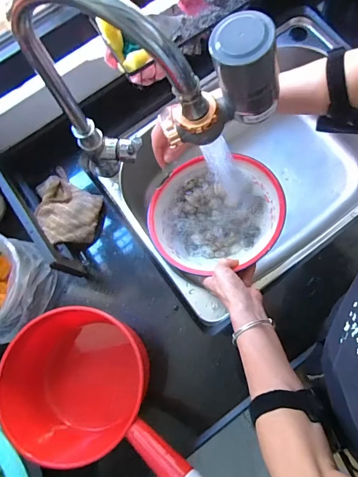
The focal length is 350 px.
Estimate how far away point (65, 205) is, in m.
0.60
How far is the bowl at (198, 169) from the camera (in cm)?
60.1
